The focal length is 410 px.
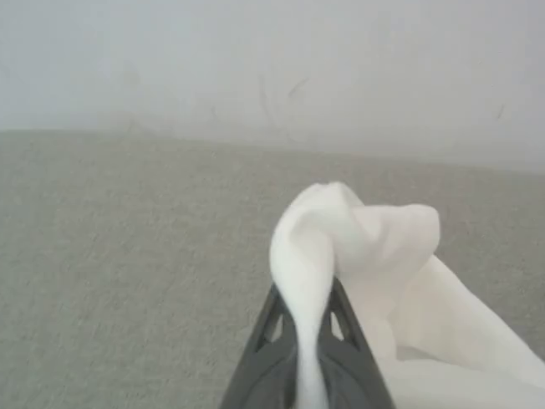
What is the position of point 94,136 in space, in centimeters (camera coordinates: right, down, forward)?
(-15.7, -5.9, 38.6)

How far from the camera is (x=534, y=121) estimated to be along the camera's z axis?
453mm

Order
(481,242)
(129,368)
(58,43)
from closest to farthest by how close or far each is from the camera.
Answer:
(129,368) → (481,242) → (58,43)

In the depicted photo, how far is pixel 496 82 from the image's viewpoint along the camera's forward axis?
42.6cm

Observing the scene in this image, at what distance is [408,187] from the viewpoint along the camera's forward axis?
13.22 inches

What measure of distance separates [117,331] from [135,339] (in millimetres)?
12

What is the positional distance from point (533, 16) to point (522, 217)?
20.8cm

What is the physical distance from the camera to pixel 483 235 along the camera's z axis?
0.960 ft

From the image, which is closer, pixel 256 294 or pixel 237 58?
pixel 256 294

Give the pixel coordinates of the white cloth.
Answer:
(358, 247)

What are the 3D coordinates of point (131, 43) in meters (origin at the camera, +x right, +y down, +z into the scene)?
(-0.143, -0.164, 0.446)

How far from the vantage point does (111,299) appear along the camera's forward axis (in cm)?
24.6

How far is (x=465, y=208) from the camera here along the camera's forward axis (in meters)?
0.318

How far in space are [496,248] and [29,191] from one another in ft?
1.136

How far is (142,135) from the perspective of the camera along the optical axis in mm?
529

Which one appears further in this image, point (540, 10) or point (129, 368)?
point (540, 10)

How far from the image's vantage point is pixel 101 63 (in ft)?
1.530

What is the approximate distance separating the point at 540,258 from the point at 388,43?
0.255 m
